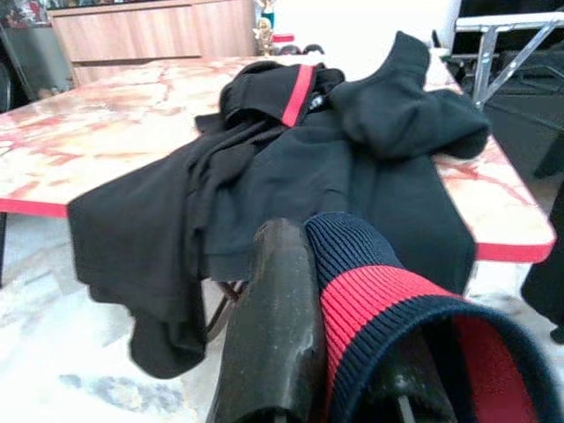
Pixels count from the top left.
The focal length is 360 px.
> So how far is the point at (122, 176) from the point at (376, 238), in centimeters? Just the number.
31.7
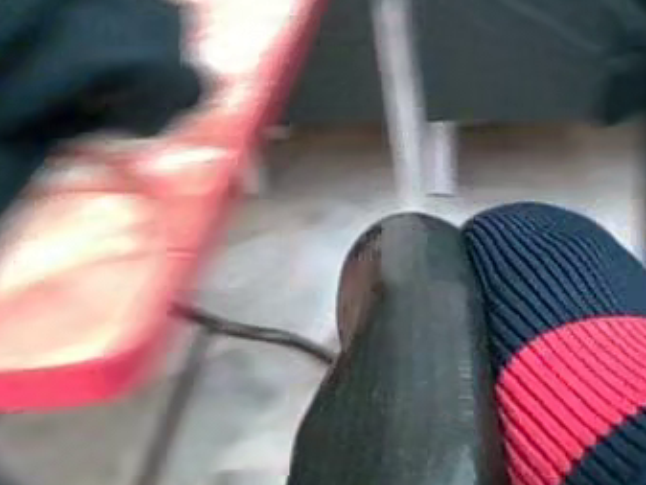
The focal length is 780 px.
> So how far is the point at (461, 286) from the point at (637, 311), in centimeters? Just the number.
1.7
